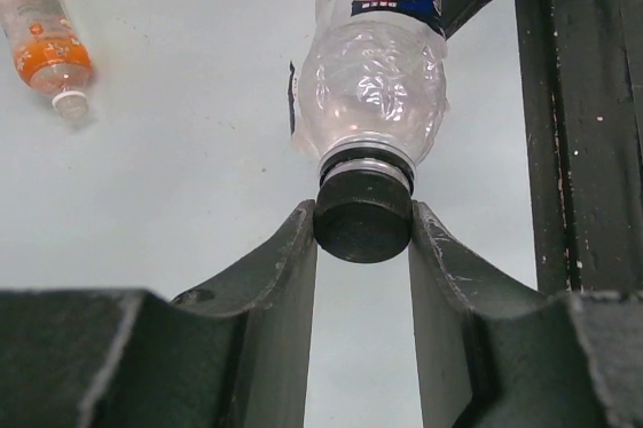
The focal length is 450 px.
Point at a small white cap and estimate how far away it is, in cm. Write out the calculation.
Location: (70, 102)
Opposite edges: (61, 115), (83, 93)
Size in the image = √((83 − 61)² + (115 − 93)²) = 31 px
True size ≈ 3.1 cm
Depth = focal length × true size ÷ size in the image = 450 × 3.1 ÷ 31 = 45.0 cm
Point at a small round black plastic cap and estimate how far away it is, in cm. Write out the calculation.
Location: (362, 216)
Opposite edges: (314, 216), (412, 216)
Size in the image = 412 − 314 = 98 px
True size ≈ 2.8 cm
Depth = focal length × true size ÷ size in the image = 450 × 2.8 ÷ 98 = 12.9 cm
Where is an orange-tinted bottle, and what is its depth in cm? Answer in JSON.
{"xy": [52, 61], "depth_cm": 44.0}
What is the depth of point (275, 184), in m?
0.431
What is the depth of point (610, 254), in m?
0.372
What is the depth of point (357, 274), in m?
0.087
